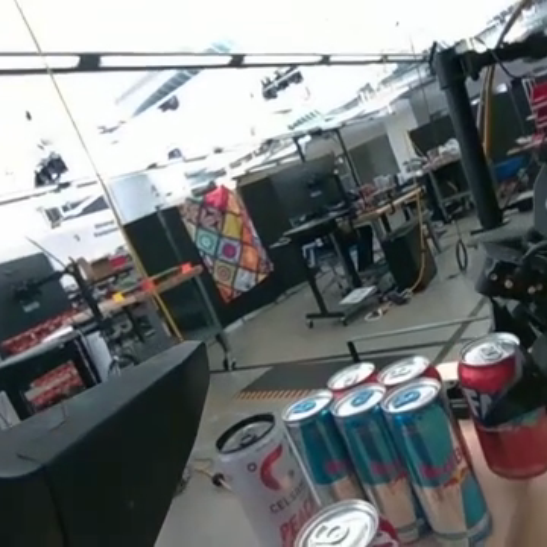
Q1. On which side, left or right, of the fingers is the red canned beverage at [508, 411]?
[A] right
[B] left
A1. [A] right

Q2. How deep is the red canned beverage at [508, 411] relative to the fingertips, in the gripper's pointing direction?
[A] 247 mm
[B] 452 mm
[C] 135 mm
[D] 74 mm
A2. [A] 247 mm

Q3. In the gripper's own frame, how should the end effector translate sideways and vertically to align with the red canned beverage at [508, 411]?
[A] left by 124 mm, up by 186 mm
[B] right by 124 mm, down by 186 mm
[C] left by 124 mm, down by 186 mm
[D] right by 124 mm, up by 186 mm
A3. [B] right by 124 mm, down by 186 mm

